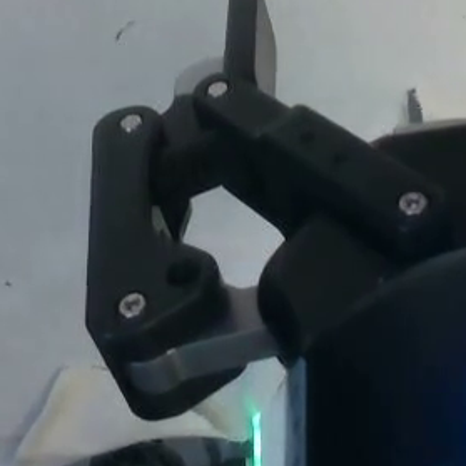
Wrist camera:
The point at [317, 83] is 0 mm above the work surface.
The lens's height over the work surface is 430 mm.
